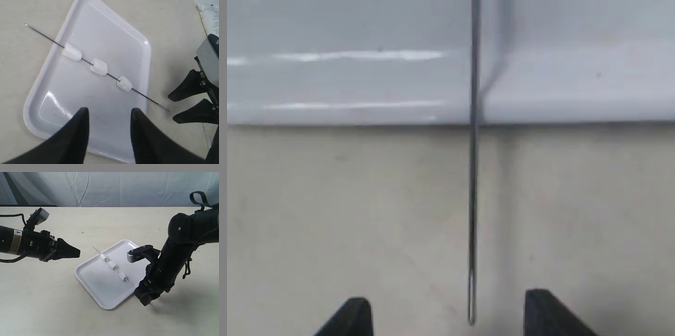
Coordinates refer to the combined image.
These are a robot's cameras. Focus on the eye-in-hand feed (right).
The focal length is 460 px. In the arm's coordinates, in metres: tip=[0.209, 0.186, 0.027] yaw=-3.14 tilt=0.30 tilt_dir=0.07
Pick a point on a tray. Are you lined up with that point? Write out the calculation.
Tray: pixel (332, 83)
Spot straight below the gripper: (479, 267)
Gap right in the image ≈ -0.048 m
Gap up in the image ≈ 0.057 m
Image right, in the arm's axes = (cos(yaw), sin(yaw)) = (cos(-3.14), sin(-3.14)) = (-1.000, -0.002)
Image up, in the arm's axes = (-sin(yaw), cos(yaw)) = (0.002, -1.000)
Move = gap right · image right + gap up · image up = -0.048 · (-1.000, -0.002) + 0.057 · (0.002, -1.000) = (0.048, -0.057) m
New position = tip + move = (0.209, 0.186) + (0.048, -0.057) = (0.257, 0.129) m
Length of the move = √(0.048² + (-0.057)²) = 0.075 m
Lined up (within 0.02 m)? 0.075 ≥ 0.02, so no
